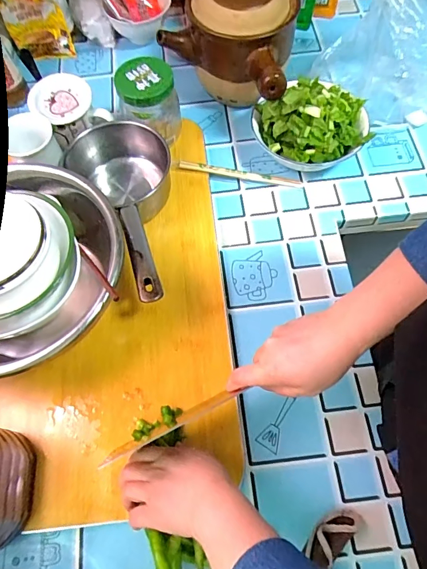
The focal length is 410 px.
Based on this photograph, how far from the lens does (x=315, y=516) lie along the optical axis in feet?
1.505

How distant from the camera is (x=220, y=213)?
0.637 metres

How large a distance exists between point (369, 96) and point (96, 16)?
536mm

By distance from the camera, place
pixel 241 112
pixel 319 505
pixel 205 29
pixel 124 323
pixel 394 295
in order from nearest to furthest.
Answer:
pixel 394 295, pixel 319 505, pixel 124 323, pixel 205 29, pixel 241 112

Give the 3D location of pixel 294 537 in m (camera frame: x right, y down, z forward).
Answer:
(0.089, 0.279, 0.447)

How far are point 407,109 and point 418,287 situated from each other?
1.661 ft

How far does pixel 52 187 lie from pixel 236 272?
279mm

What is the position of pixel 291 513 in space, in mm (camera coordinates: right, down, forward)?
(89, 260, 460)

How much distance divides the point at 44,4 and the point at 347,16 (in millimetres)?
590

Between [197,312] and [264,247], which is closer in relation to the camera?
[197,312]

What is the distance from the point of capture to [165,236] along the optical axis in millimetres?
616

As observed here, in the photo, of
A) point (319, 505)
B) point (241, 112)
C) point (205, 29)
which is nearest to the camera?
point (319, 505)

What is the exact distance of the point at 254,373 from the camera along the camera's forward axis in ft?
1.257

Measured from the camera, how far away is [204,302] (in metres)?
0.561

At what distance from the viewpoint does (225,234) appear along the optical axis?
2.032ft

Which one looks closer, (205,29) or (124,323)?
(124,323)

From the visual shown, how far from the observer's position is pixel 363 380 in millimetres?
520

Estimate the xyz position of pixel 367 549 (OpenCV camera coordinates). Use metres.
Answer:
(0.169, 0.290, 0.445)

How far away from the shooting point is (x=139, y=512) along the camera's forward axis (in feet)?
1.360

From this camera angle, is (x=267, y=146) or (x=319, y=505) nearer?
(x=319, y=505)

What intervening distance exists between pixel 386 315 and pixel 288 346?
0.290 ft

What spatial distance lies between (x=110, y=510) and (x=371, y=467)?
306 mm

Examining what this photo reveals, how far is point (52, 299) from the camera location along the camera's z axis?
0.542 metres
